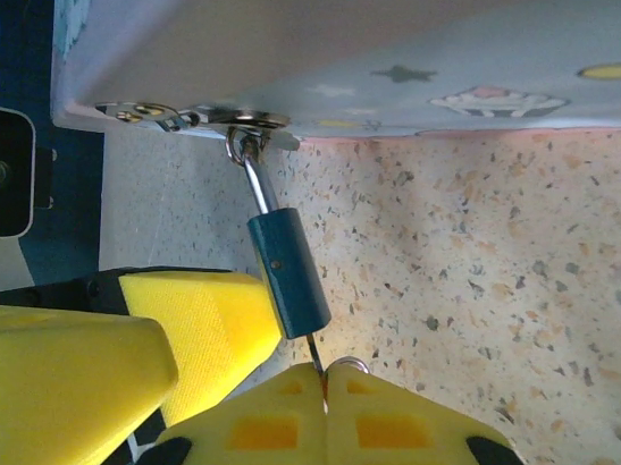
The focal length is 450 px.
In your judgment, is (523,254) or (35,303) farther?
(35,303)

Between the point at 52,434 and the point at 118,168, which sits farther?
the point at 118,168

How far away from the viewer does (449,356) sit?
0.329ft

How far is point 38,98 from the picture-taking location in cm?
60.6

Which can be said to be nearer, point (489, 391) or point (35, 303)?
point (489, 391)

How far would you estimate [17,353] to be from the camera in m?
0.078

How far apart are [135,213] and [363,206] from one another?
0.317 metres

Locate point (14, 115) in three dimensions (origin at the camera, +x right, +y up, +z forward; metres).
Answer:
(-0.098, 0.039, 0.148)

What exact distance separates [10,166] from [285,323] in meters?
0.120

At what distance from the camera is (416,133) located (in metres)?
0.107

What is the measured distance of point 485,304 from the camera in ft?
0.303

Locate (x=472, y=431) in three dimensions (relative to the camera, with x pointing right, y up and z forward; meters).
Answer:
(0.023, -0.029, 0.064)

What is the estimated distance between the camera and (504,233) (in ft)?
0.291

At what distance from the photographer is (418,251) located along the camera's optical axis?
109 mm

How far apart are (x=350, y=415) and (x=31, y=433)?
0.054m

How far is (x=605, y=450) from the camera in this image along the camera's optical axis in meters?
0.072

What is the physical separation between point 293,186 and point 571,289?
10.2cm

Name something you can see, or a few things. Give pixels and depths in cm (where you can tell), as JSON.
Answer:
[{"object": "thin key", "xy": [315, 353]}, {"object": "tin box", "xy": [387, 26]}, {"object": "padlock", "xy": [288, 270], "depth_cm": 8.4}]
